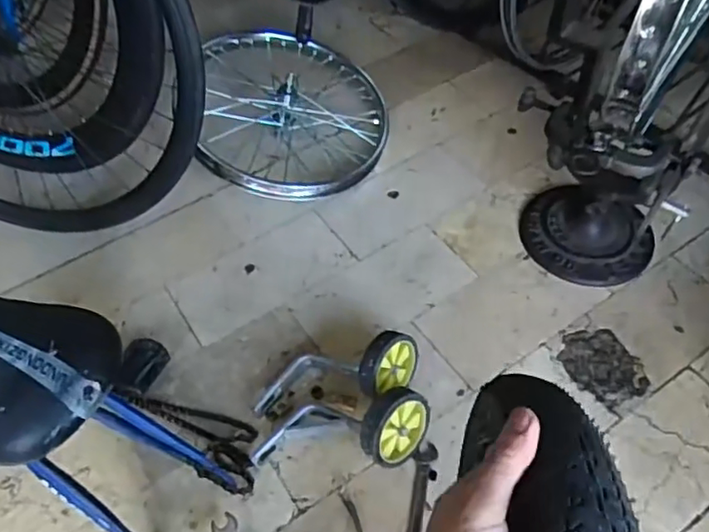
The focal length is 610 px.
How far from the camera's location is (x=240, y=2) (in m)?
1.489

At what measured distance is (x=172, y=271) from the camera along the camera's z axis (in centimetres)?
104.1

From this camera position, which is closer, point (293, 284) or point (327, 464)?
point (327, 464)

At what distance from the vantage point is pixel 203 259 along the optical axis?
106.4 cm

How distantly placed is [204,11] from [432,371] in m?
1.035

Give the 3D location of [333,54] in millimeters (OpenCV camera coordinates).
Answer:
(-44, -445, 1285)

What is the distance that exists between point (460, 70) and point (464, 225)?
0.452 meters

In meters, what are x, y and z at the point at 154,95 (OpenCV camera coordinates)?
(-0.339, -0.289, 1.033)

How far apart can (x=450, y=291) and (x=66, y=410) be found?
2.186 feet

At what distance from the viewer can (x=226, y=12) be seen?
1.480 m

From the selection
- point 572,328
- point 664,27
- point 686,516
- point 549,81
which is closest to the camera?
point 664,27

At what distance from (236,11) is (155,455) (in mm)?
1090

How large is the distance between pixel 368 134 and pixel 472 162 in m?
0.210

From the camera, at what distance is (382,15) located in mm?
1481

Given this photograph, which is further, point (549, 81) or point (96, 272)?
point (549, 81)

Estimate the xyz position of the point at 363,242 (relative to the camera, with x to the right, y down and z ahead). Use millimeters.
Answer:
(16, -42, 1078)

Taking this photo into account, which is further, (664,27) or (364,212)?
(364,212)

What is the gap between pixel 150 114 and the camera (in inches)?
41.25

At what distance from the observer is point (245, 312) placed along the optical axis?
98.3 cm

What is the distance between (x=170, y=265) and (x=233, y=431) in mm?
327

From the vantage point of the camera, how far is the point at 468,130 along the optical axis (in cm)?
125.0

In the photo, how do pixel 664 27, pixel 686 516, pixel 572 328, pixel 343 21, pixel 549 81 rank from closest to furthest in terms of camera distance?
pixel 664 27, pixel 686 516, pixel 572 328, pixel 549 81, pixel 343 21

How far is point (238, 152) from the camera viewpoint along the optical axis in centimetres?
108.9
